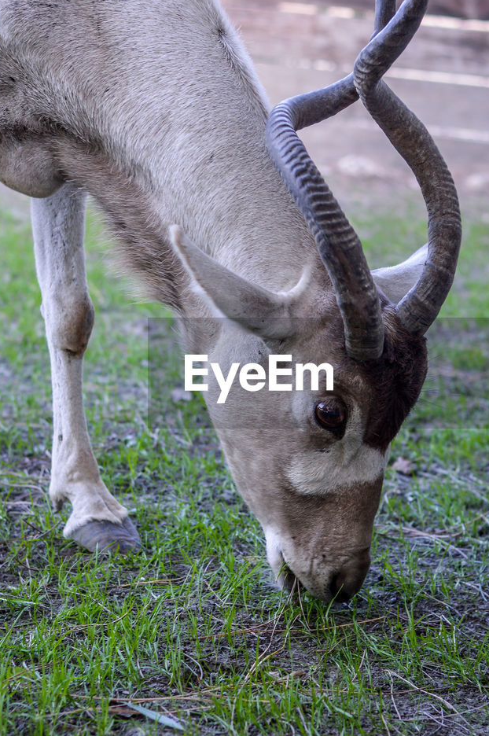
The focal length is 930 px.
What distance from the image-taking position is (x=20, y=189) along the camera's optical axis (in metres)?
3.51

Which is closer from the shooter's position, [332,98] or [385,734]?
[385,734]

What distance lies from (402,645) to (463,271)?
5.60 meters

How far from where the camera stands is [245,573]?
129 inches

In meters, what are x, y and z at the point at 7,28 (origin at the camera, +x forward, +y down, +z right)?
(3.13, -1.14, -0.79)

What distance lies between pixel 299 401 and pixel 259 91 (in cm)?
121

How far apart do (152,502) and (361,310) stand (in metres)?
1.60

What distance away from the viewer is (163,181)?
318 cm

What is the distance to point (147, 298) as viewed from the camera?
3391 mm

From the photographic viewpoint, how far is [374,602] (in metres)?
3.21

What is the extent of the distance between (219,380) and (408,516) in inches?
50.5

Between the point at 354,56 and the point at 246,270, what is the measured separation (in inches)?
349

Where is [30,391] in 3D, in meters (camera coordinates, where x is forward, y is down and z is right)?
(4.87, 0.13, -1.12)

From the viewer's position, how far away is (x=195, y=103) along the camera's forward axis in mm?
3158

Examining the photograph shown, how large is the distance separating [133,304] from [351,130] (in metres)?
5.91

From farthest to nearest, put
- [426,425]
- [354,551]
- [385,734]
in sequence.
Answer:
[426,425]
[354,551]
[385,734]

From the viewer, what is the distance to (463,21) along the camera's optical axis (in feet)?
36.6

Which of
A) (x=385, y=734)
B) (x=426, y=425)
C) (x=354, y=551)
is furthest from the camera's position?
(x=426, y=425)

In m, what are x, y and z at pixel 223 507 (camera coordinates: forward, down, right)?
(3.82, 0.57, -0.09)

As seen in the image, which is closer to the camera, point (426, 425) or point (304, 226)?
point (304, 226)

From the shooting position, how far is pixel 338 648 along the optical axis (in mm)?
2901

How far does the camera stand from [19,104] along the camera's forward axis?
10.7 feet

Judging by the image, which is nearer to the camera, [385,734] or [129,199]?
[385,734]
